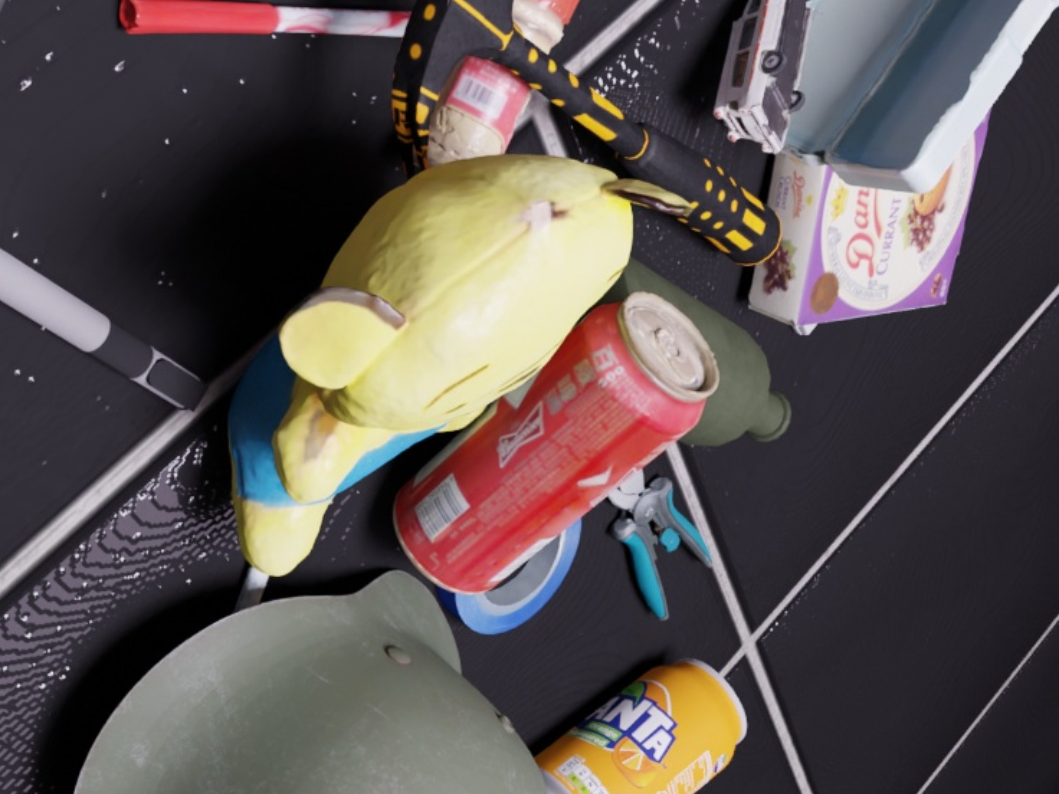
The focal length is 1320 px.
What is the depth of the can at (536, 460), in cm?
60.2
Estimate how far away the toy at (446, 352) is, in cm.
49.9
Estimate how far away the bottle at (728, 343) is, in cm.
70.6
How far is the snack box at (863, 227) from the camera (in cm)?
77.3
